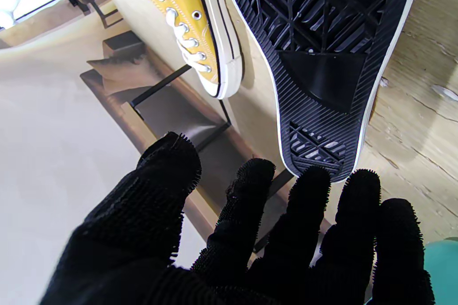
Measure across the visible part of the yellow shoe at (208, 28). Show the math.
Physical size ≈ 6.9 cm
Edge pixels: (179, 46), (229, 17)
Size in pixels = √((229 − 179)² + (46 − 17)²) = 58 px
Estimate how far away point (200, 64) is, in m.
0.309
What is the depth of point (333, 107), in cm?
14.4
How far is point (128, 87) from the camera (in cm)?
67.7
